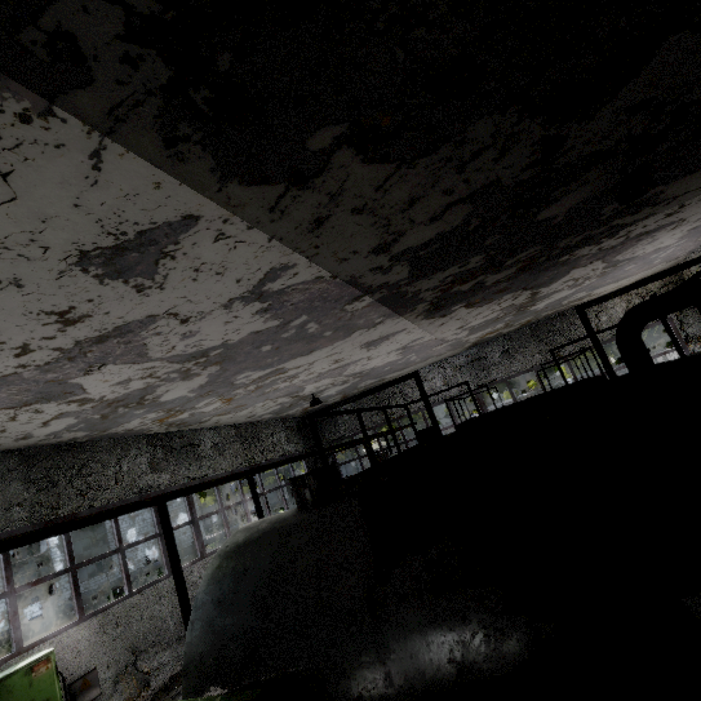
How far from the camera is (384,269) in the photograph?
22.9 feet

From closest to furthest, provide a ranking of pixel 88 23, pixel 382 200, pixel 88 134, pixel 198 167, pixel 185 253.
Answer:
pixel 88 23 → pixel 88 134 → pixel 198 167 → pixel 185 253 → pixel 382 200

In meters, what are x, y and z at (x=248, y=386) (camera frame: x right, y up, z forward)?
(-2.91, -1.03, 11.66)

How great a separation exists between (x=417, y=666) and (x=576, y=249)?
933 centimetres

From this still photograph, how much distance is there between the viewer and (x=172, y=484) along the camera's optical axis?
43.2 feet

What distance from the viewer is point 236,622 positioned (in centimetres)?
451

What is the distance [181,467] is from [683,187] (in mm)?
15178

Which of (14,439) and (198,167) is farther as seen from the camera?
(14,439)

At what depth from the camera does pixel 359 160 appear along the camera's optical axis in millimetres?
4173

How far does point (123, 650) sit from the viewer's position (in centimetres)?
993

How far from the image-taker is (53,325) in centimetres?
512

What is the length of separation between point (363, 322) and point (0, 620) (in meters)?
33.4

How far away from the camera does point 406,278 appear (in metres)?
7.74

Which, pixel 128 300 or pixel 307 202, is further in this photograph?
pixel 128 300

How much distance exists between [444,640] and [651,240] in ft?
39.7

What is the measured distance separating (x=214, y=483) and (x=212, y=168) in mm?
4847

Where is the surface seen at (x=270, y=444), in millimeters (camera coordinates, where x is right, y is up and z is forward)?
(-3691, -4322, 18764)

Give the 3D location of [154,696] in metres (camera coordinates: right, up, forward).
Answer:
(-4.95, -8.70, 10.12)

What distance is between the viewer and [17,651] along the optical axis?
8.23 metres

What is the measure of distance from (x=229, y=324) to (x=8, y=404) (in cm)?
406

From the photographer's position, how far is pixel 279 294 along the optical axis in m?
6.54

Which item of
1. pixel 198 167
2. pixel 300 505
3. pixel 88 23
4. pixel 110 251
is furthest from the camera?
pixel 300 505

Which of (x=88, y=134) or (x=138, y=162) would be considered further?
(x=138, y=162)
